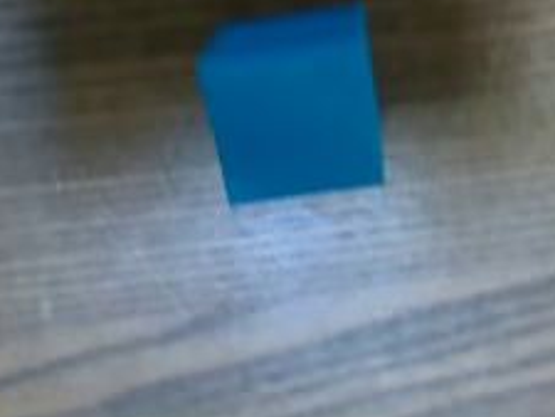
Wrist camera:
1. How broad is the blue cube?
Approx. 2.6cm
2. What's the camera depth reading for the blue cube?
Approx. 12.5cm
